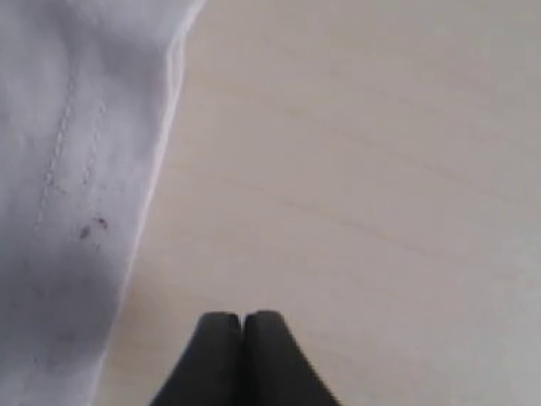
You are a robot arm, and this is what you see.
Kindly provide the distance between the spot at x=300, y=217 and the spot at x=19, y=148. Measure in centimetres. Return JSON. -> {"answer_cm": 5.7}
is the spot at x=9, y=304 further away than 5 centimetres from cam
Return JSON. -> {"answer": true}
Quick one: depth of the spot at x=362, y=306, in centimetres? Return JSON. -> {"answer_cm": 14.8}
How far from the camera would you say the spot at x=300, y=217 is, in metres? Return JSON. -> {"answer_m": 0.145}
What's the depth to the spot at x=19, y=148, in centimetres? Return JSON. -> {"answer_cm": 12.8}
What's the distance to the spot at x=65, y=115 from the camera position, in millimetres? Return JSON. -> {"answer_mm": 130}
